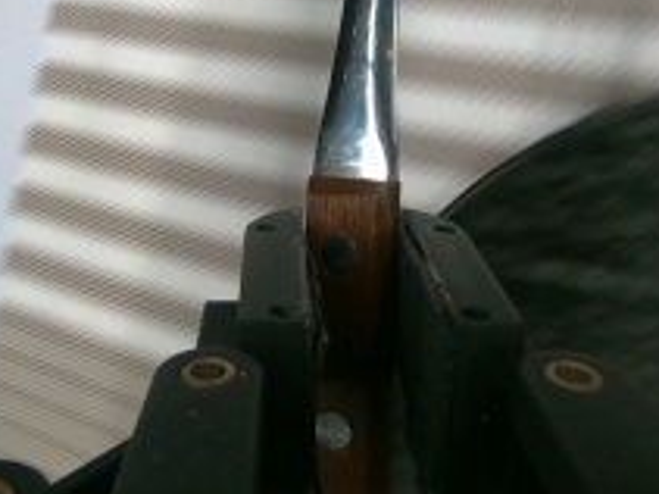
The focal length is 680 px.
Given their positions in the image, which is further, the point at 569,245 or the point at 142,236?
the point at 142,236

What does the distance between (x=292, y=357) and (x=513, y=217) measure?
108mm

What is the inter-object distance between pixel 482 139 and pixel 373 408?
0.11m

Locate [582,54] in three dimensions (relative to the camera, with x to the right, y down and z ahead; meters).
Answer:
(0.066, -0.051, 0.180)

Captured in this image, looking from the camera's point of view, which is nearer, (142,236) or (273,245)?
(273,245)

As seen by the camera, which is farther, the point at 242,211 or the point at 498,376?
the point at 242,211

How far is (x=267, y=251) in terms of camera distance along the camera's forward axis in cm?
9.1

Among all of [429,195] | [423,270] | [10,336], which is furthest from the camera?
[10,336]

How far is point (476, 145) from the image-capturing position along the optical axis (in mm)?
190

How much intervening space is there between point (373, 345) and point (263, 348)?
0.074 feet

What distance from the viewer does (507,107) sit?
18.7 centimetres

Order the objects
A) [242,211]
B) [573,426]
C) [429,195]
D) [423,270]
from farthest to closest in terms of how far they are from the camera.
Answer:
[242,211]
[429,195]
[423,270]
[573,426]

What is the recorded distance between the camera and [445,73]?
0.19 metres

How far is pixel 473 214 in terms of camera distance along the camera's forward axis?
0.17 meters

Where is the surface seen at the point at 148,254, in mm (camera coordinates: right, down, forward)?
(-62, 3, 229)

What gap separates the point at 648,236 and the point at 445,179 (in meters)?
0.06

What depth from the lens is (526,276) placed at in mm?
170

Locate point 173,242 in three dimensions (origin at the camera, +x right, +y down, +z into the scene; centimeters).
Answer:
(-5.3, -0.2, 22.6)

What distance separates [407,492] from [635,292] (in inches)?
3.00

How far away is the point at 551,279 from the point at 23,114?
195 mm

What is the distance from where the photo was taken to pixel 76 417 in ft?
0.79

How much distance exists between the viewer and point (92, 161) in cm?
23.7

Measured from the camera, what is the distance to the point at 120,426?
235 millimetres
